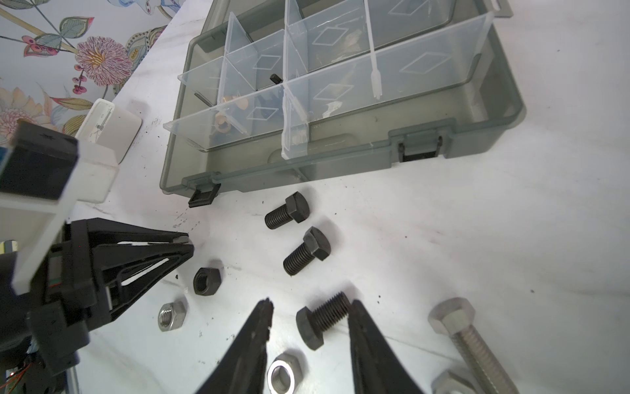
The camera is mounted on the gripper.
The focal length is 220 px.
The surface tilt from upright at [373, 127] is 88 deg.
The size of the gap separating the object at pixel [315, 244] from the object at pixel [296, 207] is 14 mm.
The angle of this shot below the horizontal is 64 deg.
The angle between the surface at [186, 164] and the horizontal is 88 deg.
